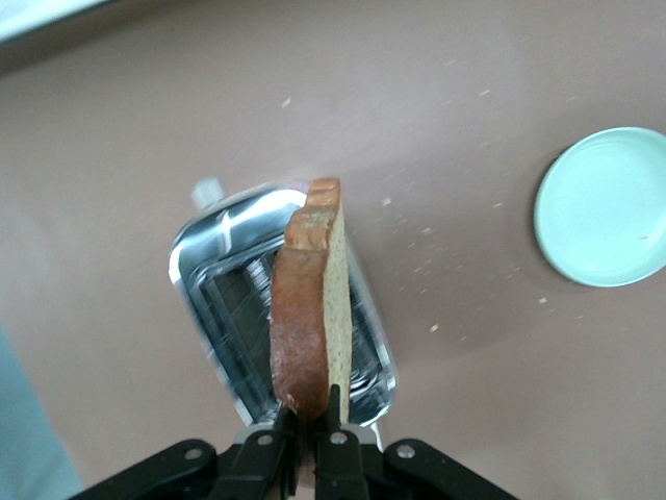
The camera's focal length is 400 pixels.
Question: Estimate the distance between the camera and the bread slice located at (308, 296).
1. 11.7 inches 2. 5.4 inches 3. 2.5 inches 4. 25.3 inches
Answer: 2

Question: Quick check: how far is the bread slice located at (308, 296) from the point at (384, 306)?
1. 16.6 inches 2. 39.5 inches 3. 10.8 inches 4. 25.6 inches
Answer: 1

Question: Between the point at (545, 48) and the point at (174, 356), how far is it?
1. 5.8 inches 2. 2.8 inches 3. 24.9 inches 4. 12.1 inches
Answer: 3

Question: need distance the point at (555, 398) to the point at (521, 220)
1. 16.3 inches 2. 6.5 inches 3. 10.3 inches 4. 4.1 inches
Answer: 3

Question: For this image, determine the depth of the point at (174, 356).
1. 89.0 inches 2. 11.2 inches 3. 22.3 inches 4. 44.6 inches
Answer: 3

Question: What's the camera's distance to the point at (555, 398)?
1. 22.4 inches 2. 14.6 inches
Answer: 1

